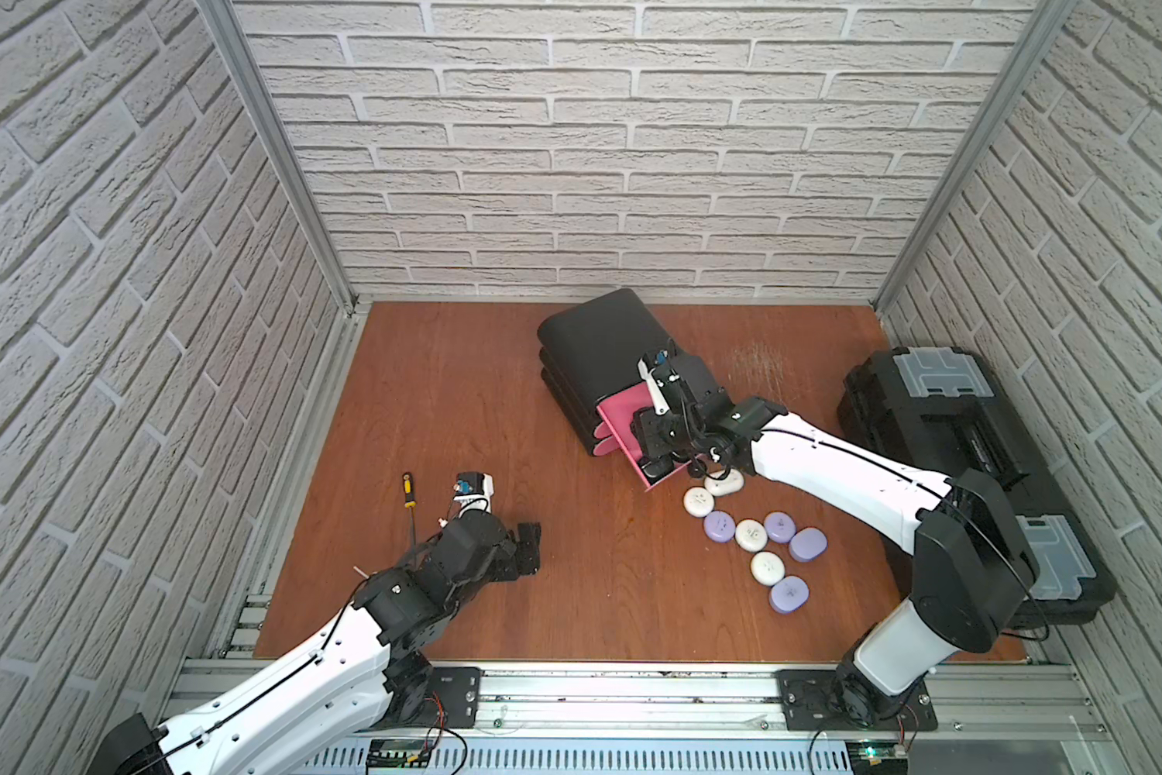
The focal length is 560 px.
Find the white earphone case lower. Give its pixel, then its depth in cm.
(767, 568), 85.3 cm
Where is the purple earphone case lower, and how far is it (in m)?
(788, 593), 0.826 m
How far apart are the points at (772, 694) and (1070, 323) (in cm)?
65.9
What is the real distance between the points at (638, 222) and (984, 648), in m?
0.859
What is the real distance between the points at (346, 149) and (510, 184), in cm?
29.3
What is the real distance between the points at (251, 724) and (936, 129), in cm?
122.5
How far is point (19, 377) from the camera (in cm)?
53.7
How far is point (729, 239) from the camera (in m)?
1.150
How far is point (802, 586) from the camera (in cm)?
83.5
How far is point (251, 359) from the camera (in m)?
0.921
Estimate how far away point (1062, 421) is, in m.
0.795
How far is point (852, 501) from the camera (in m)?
0.526
